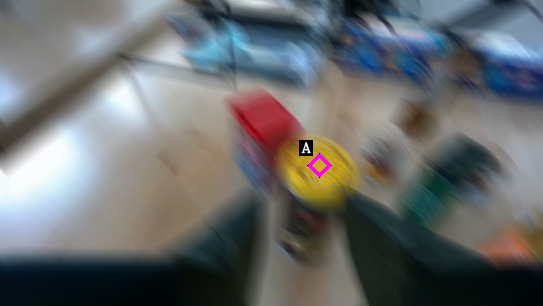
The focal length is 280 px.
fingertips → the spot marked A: 8 centimetres
